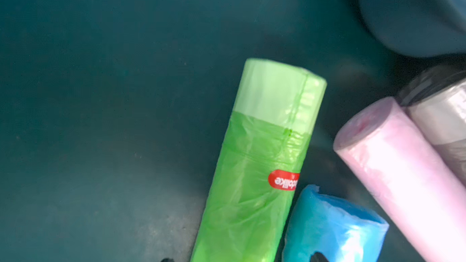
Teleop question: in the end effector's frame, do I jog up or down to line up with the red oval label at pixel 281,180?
up
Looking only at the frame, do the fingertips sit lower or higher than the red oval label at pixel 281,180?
lower
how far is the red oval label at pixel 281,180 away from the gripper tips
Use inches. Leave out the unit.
1.4
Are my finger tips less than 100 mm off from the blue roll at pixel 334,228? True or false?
true
